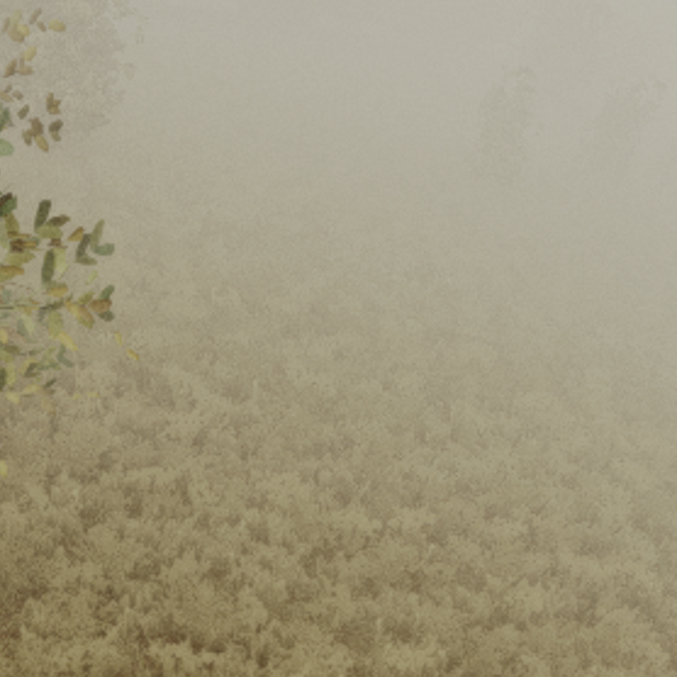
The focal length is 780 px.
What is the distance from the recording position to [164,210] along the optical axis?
16.3 m

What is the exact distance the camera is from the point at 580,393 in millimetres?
13756

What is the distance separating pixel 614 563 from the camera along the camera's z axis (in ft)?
29.7

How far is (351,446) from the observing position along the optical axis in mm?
10837

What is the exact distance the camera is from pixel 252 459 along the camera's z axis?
936 cm

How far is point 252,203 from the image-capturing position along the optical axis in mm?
18928

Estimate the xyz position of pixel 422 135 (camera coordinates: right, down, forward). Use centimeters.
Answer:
(309, -685, 2971)

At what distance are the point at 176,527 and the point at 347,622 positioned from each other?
2.05 meters

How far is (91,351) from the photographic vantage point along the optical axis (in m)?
10.7

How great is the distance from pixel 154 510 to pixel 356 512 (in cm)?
235

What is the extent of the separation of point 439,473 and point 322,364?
3188 millimetres

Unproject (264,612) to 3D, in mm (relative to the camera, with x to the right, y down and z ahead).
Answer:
(-718, 2642, 7180)

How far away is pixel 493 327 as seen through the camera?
53.9 ft

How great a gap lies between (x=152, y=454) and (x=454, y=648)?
13.4ft

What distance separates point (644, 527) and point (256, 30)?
33.5 m

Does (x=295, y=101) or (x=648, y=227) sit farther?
(x=295, y=101)

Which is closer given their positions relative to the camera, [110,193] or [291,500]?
[291,500]

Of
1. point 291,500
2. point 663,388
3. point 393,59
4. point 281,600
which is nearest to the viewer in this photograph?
point 281,600

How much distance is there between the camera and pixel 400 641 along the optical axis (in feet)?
23.6

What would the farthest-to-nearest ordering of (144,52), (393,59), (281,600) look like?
1. (393,59)
2. (144,52)
3. (281,600)

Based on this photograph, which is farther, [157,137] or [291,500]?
[157,137]

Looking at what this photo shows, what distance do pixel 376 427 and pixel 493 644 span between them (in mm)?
4029
